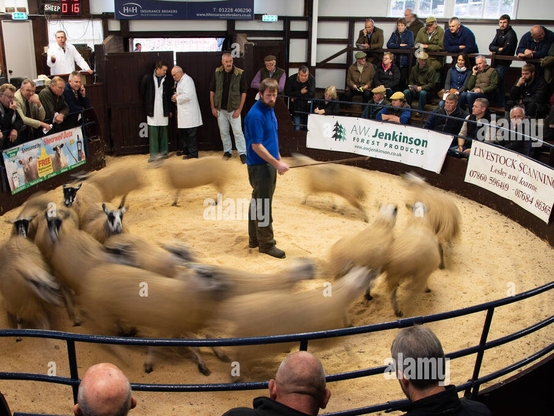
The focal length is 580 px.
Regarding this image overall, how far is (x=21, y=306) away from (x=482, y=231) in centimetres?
606

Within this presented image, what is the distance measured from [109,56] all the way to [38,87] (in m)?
1.47

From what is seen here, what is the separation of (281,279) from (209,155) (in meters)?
7.19

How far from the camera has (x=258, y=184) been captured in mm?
6890

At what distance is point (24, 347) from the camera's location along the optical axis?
485 centimetres

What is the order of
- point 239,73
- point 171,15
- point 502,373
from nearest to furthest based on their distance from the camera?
point 502,373 → point 239,73 → point 171,15

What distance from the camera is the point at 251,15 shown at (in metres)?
16.5

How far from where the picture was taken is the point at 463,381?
4.54 metres

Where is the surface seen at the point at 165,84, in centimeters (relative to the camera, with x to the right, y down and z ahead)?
(-215, -236, 1112)

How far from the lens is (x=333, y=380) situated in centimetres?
330

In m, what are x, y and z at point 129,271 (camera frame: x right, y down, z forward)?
(-1.20, 0.52, 4.62)

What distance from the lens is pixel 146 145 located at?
12.0 meters

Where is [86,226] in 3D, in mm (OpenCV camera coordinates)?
(-2084, 200, 6186)

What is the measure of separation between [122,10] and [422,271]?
12.1 metres

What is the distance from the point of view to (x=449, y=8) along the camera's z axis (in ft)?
50.4

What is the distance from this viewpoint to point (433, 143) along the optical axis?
33.7 feet

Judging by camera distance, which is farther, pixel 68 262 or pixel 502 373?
pixel 68 262

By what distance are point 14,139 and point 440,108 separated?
731 centimetres

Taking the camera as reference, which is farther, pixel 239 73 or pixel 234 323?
pixel 239 73

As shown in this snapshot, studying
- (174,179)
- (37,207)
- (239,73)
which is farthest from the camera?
(239,73)

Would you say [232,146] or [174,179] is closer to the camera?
[174,179]

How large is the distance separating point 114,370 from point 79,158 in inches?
337

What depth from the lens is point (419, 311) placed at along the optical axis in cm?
579
